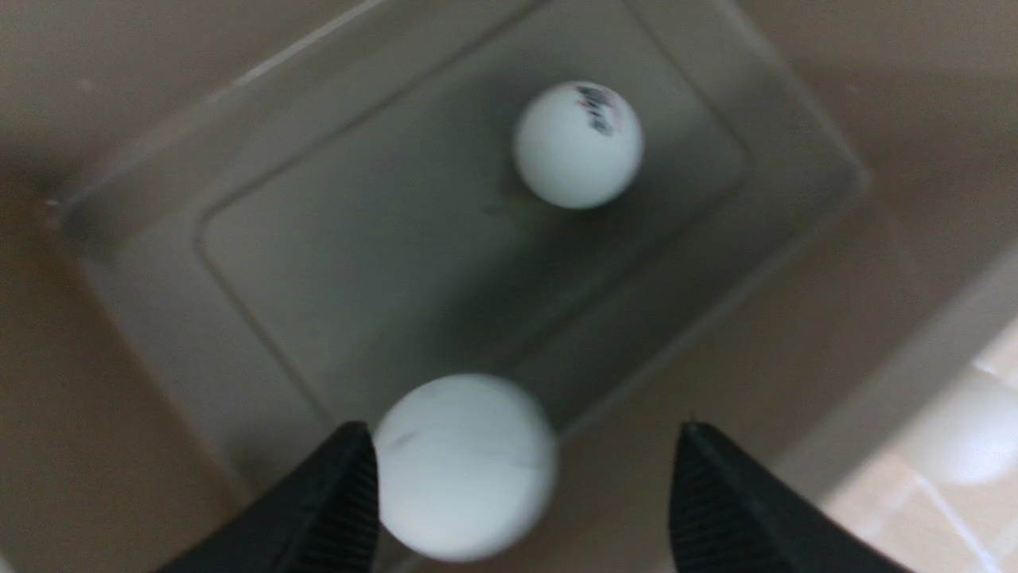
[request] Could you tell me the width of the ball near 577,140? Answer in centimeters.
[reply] 4.2cm.
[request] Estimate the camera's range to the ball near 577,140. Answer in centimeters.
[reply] 22.3cm.
